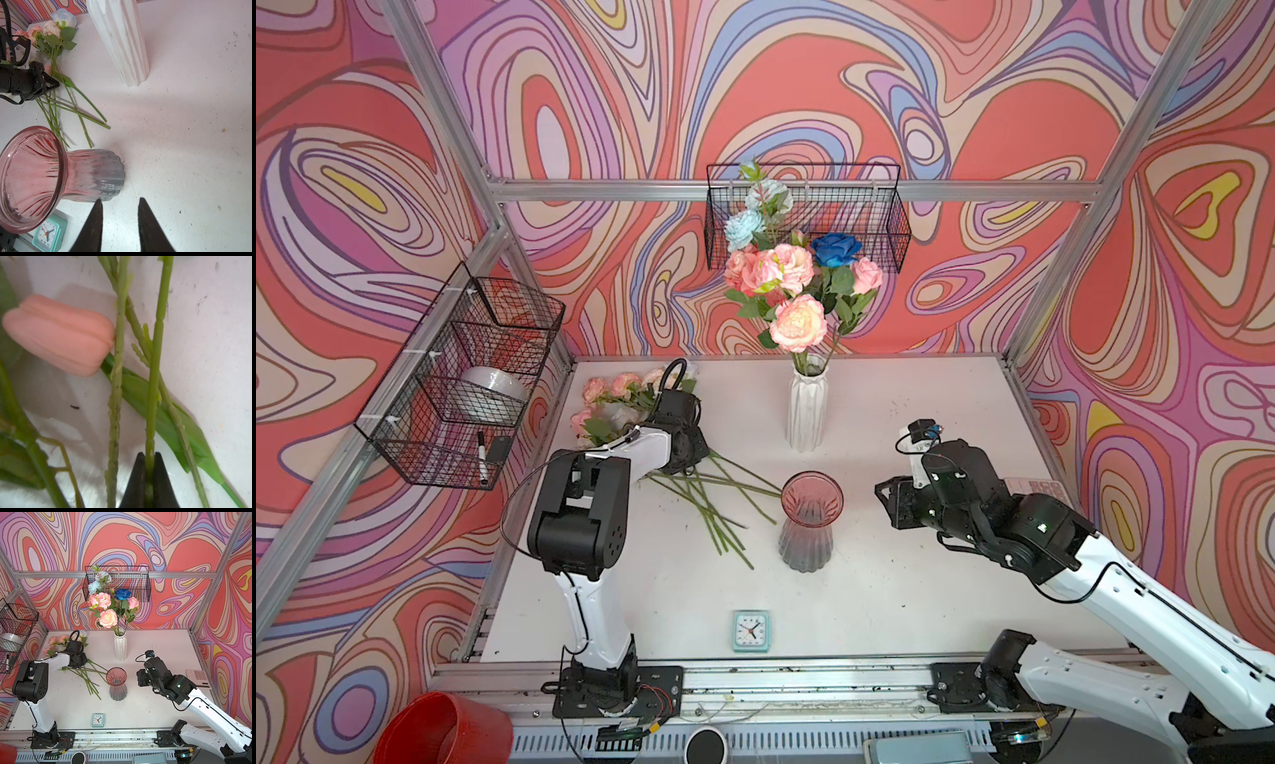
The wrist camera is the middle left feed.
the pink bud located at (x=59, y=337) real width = 2.6 cm
